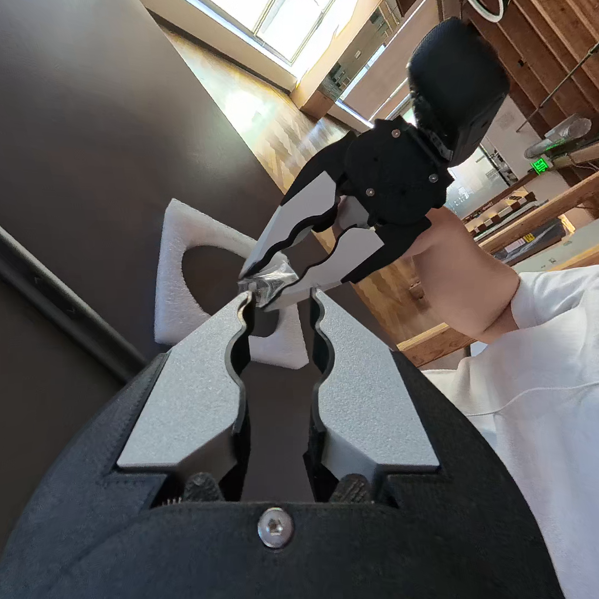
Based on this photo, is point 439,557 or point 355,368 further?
point 355,368

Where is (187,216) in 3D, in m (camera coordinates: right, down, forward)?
(-0.086, -0.062, 0.226)

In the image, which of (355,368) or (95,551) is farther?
(355,368)

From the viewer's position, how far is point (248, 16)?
4274 millimetres

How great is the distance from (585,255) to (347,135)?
2214 millimetres

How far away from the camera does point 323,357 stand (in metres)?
0.103

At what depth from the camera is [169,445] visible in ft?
0.209

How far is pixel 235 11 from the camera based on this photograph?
13.434ft

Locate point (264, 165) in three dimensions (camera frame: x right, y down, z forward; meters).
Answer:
(-0.394, -1.411, 3.253)

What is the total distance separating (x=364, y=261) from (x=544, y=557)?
0.186 meters

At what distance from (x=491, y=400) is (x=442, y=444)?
0.793 ft

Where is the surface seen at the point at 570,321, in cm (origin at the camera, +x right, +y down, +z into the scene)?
(22.5, 1.9, 26.2)

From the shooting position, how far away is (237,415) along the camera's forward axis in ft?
0.235

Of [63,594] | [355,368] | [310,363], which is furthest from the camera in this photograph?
[310,363]

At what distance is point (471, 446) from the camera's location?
6.7 cm

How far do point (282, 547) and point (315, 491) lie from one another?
6.41 inches

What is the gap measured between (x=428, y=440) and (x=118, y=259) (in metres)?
0.189

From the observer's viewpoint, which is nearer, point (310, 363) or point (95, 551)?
point (95, 551)

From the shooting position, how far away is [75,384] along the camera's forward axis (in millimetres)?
127

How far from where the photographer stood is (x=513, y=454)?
0.219m

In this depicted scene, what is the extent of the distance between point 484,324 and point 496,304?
0.093 feet

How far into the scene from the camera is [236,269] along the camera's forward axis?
0.249m

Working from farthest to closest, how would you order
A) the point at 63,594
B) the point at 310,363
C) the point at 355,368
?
the point at 310,363 → the point at 355,368 → the point at 63,594
